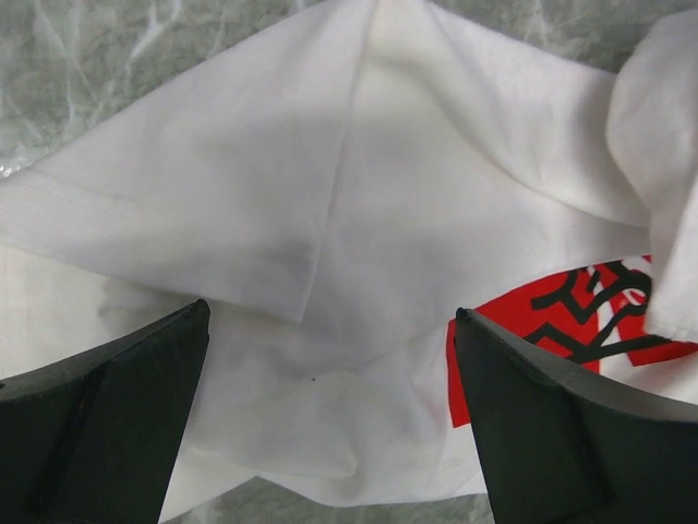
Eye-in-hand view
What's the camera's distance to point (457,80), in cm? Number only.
17.7
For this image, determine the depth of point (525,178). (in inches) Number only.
8.1
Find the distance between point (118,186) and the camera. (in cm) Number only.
14.3
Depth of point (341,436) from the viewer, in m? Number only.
0.202
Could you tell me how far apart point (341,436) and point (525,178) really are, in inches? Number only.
6.0
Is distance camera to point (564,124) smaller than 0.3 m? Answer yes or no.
Yes
